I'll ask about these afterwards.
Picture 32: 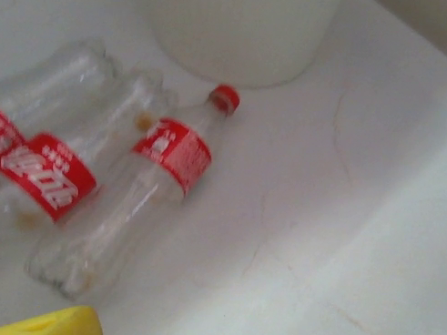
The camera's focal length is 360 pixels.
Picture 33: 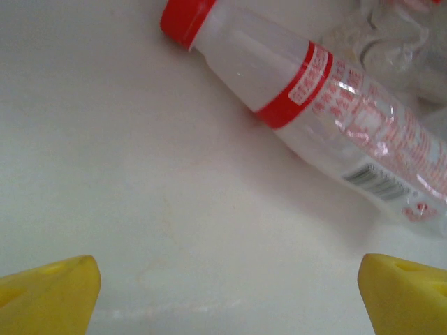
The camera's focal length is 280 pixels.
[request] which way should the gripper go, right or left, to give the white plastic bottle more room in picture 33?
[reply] left
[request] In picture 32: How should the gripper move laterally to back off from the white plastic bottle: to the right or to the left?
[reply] right
